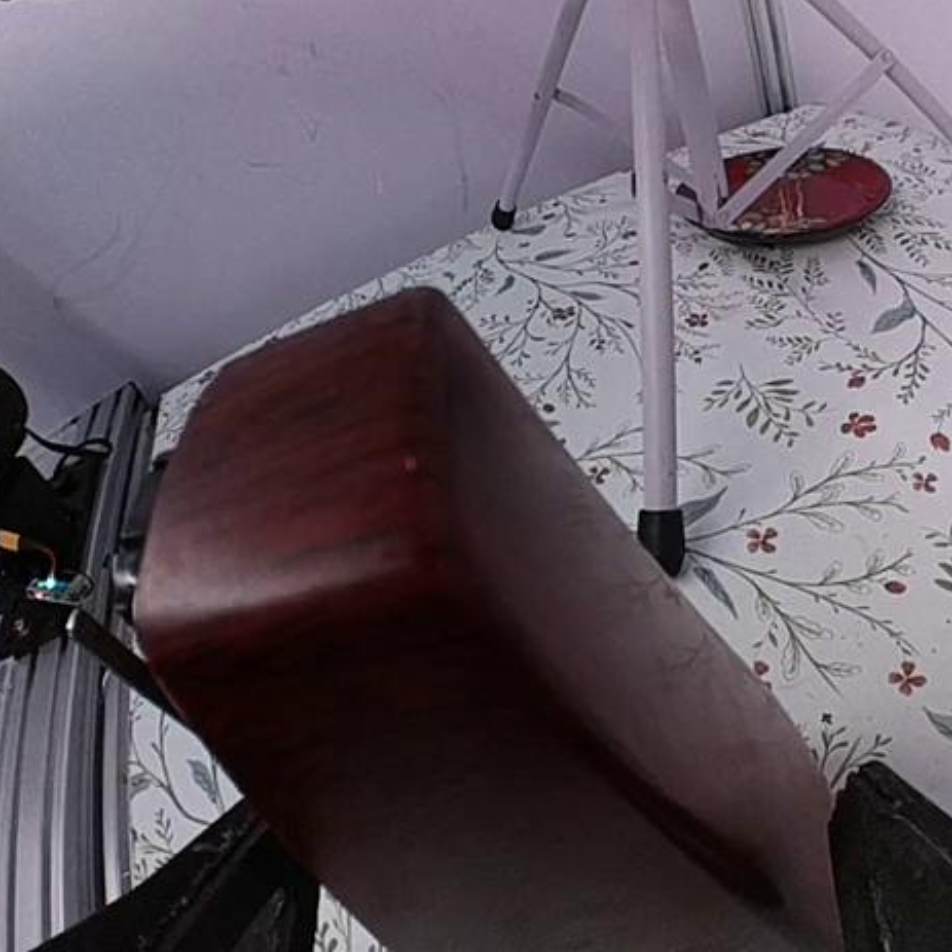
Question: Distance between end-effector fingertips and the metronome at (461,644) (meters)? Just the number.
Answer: 0.065

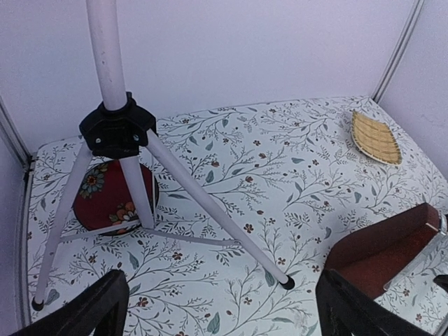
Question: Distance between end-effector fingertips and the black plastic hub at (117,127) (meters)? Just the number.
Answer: 0.135

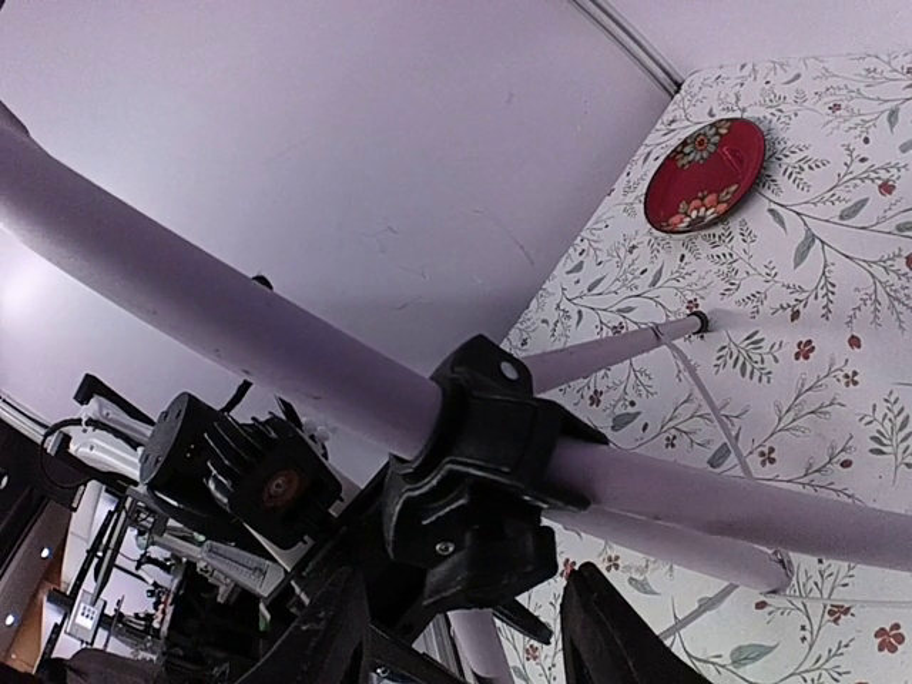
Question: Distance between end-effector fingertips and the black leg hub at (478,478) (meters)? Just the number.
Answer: 0.025

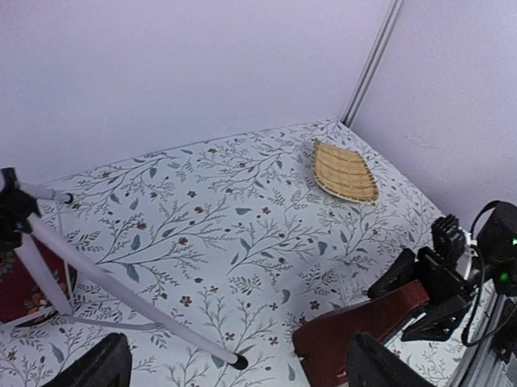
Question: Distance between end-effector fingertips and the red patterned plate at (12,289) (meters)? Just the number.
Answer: 0.407

